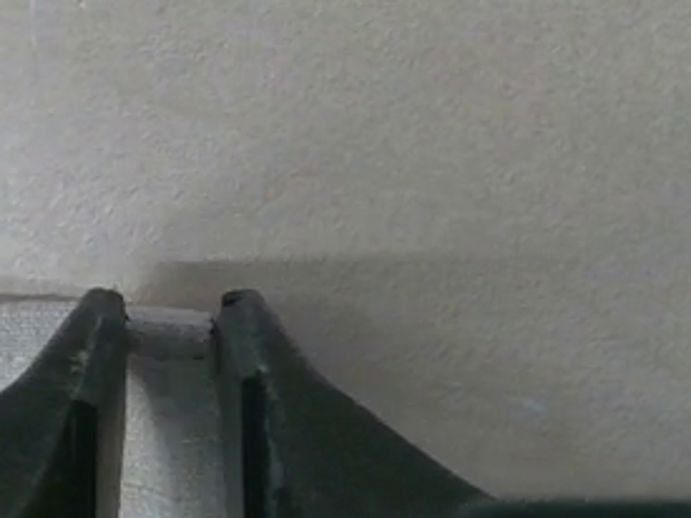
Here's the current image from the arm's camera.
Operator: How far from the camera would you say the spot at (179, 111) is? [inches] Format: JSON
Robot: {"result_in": 6.0}
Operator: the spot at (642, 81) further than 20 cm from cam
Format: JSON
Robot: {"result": false}
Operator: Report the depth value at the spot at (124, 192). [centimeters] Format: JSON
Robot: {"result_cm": 15.5}
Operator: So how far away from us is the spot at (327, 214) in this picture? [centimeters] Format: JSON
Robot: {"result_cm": 15.3}
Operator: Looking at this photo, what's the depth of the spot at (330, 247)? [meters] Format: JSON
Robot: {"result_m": 0.153}
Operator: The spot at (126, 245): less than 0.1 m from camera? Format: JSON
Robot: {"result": false}
